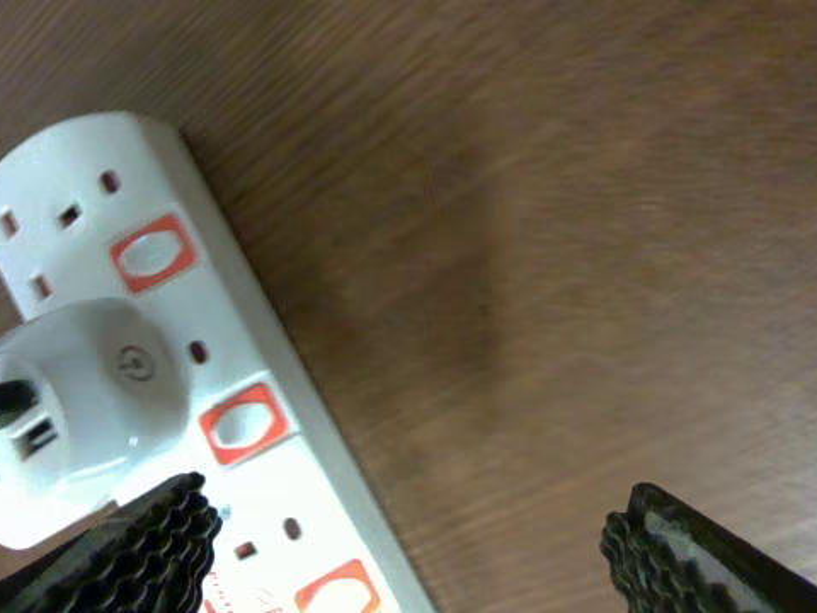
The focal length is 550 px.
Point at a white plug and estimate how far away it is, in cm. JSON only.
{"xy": [67, 409], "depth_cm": 12.2}
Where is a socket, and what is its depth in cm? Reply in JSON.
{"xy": [247, 368], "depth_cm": 15.2}
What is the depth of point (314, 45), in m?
0.164
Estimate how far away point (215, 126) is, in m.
0.174
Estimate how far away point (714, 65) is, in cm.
13.3
